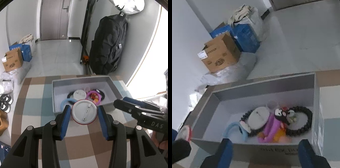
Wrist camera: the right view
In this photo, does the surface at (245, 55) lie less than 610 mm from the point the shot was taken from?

nope

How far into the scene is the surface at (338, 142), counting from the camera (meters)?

about 0.158 m

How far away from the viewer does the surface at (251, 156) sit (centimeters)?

about 17.2 cm

